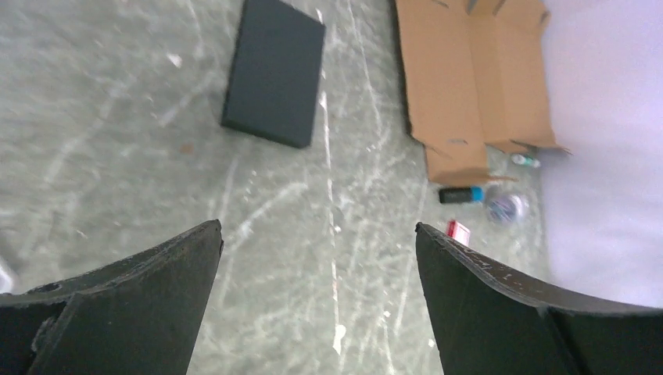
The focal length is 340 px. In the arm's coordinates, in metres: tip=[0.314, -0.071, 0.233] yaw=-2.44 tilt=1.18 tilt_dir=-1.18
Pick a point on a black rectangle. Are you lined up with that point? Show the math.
Black rectangle: at (274, 76)
Going straight down, the gripper lands at: (190, 241)
Error right in the image ≈ 0.065 m
Error up in the image ≈ 0.179 m
Image right, in the arm's axes = (cos(yaw), sin(yaw)) = (cos(-2.44), sin(-2.44)) = (-0.764, -0.645)
Image up, in the arm's axes = (-sin(yaw), cos(yaw)) = (0.645, -0.764)
Move = error right × image right + error up × image up = 0.065 × (-0.764, -0.645) + 0.179 × (0.645, -0.764) = (0.066, -0.179) m
New position = tip + move = (0.314, -0.071) + (0.066, -0.179) = (0.380, -0.250) m
Distance to move = √(0.066² + (-0.179)²) = 0.191 m
Lined up (within 0.02 m)? 0.191 ≥ 0.02, so no
